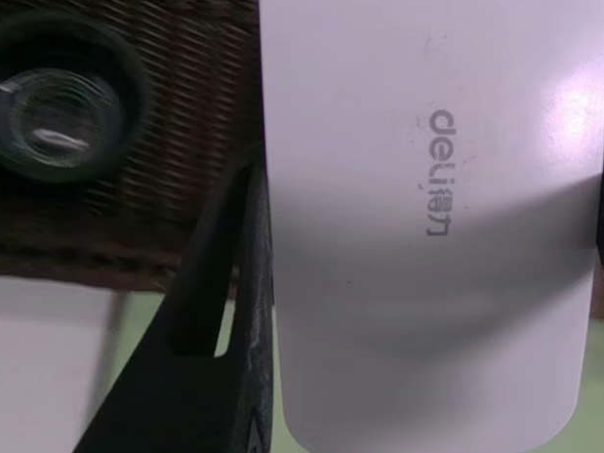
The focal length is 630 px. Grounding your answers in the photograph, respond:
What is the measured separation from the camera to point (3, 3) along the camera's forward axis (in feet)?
1.135

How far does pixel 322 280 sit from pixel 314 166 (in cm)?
2.3

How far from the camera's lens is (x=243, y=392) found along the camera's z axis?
0.269ft

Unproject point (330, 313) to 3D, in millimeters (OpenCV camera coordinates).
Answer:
(6, 17, 129)

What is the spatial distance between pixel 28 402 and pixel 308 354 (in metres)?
0.231

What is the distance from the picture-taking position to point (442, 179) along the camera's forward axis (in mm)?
116

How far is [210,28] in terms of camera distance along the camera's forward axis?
0.374 metres

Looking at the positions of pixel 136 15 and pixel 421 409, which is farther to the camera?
pixel 136 15

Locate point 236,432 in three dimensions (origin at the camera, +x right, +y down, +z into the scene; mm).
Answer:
(-7, 24, 77)

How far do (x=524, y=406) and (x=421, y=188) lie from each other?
0.056 m

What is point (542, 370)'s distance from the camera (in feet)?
0.433

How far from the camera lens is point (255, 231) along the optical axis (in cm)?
11.0

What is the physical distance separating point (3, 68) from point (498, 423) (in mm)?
276

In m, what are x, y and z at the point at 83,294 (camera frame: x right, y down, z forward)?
(-0.108, 0.033, 0.336)

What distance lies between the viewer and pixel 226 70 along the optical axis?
37.4 centimetres

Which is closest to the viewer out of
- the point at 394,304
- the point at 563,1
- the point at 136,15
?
the point at 563,1

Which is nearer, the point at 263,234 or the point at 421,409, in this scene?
the point at 263,234

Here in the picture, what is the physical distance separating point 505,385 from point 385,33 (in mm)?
78

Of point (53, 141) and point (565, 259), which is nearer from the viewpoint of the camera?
point (565, 259)

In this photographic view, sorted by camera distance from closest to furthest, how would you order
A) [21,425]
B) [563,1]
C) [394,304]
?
[563,1], [394,304], [21,425]

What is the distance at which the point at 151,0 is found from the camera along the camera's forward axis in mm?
363

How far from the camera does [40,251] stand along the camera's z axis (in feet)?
0.789

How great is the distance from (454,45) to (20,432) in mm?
287
